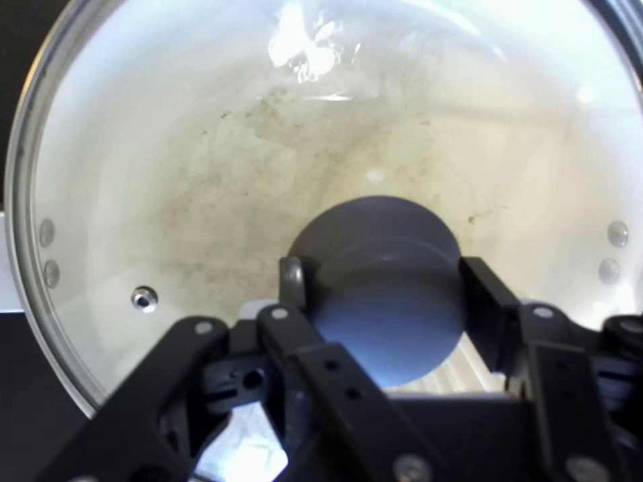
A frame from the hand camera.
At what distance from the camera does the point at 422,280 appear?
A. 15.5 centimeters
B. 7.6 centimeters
A.
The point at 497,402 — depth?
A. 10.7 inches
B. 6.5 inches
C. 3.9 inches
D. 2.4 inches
C.
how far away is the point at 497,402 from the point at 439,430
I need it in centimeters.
1.6 centimeters
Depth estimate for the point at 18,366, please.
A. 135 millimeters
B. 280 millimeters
B.
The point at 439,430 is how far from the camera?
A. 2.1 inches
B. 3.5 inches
B.
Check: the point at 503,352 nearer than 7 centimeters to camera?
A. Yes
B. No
B.
